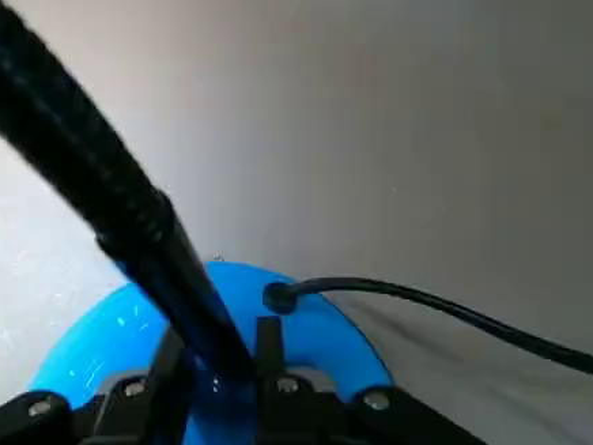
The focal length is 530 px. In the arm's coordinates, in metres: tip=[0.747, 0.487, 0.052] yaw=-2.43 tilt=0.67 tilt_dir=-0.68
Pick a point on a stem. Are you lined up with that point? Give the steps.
Stem: pixel (45, 119)
Where the gripper would land, going straight down: (229, 339)
Error right in the image ≈ 0.004 m
Error up in the image ≈ 0.000 m
Image right, in the arm's axes = (cos(yaw), sin(yaw)) = (cos(-2.43), sin(-2.43)) = (-0.757, -0.653)
Image up, in the arm's axes = (-sin(yaw), cos(yaw)) = (0.653, -0.757)
Move = error right × image right + error up × image up = 0.004 × (-0.757, -0.653) + 0.000 × (0.653, -0.757) = (-0.003, -0.003) m
New position = tip + move = (0.747, 0.487) + (-0.003, -0.003) = (0.744, 0.484) m
Length of the move = √((-0.003)² + (-0.003)²) = 0.004 m
Lined up (within 0.02 m)? 0.004 < 0.02, so yes
